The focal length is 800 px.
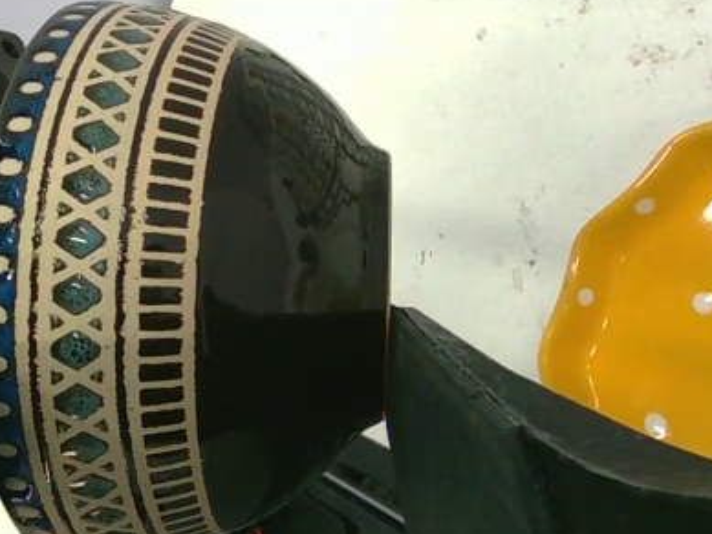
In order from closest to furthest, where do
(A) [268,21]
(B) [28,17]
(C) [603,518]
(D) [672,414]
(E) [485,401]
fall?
(C) [603,518], (E) [485,401], (D) [672,414], (A) [268,21], (B) [28,17]

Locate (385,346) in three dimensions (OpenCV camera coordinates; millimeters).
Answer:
(4, 14, 141)

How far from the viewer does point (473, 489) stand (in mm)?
105

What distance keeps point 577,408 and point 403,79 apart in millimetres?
417

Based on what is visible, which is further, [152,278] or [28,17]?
[28,17]

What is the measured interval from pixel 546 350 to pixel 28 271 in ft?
0.85

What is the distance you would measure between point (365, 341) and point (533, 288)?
0.29 metres

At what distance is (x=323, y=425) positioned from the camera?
13.4 centimetres

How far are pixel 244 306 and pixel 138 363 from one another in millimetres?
18

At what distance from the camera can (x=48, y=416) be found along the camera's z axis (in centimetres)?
10.9

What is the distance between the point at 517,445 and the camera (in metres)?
0.09

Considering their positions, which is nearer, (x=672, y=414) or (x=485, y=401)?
(x=485, y=401)

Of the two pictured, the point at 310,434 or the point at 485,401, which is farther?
the point at 310,434

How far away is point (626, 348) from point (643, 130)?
116mm

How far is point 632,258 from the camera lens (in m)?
0.33

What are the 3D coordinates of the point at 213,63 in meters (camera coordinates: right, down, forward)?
(-0.023, -0.032, 0.123)

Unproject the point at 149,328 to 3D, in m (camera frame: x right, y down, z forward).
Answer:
(-0.029, 0.009, 0.108)

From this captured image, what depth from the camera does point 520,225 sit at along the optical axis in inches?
16.75

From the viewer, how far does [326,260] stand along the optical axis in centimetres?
12.8

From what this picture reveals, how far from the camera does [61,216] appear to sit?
0.11 meters

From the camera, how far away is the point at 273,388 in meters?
0.12

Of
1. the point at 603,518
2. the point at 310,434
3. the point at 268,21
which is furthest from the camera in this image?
the point at 268,21
